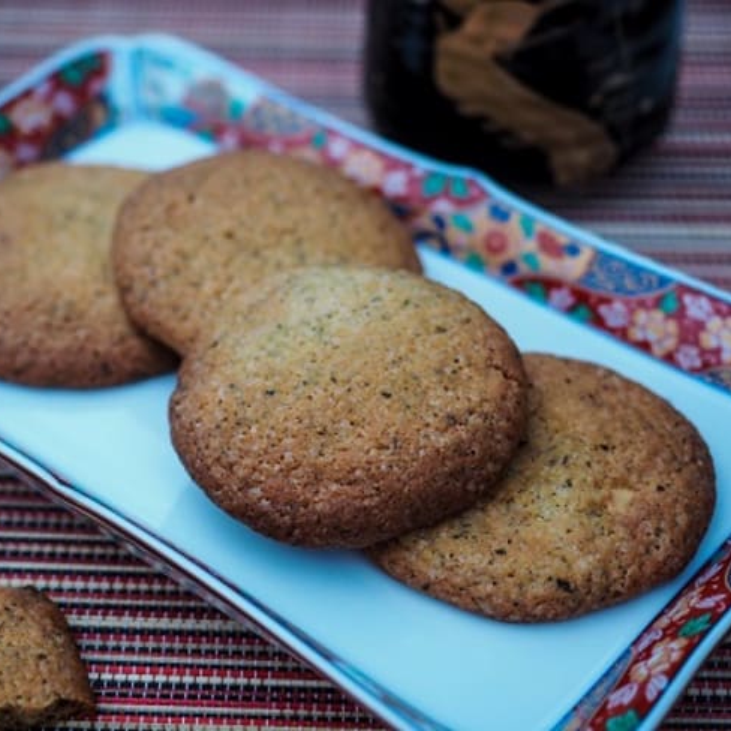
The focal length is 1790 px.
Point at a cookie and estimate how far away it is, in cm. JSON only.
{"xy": [349, 405], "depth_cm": 34.2}
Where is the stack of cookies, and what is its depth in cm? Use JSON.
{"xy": [325, 379], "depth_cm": 34.6}
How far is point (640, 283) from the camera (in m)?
0.398
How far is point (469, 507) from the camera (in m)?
0.344
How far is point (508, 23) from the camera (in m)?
0.415
